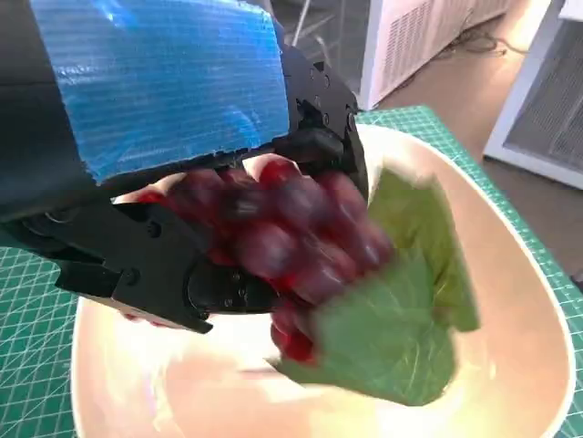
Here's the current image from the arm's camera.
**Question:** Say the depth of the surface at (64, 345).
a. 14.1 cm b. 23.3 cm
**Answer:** b. 23.3 cm

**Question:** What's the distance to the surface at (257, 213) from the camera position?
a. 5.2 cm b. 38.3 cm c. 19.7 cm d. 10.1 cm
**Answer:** d. 10.1 cm

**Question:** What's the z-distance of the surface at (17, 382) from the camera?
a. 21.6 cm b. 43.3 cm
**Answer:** a. 21.6 cm

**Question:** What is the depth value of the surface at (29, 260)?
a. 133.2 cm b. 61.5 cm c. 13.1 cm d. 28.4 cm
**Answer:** d. 28.4 cm

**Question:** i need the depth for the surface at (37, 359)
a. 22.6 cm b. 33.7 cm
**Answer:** a. 22.6 cm

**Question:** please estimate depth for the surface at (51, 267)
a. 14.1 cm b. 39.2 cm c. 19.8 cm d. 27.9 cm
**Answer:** d. 27.9 cm

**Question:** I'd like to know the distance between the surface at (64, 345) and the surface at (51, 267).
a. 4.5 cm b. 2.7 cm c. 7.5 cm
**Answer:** c. 7.5 cm

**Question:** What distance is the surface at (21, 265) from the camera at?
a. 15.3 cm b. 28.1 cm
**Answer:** b. 28.1 cm

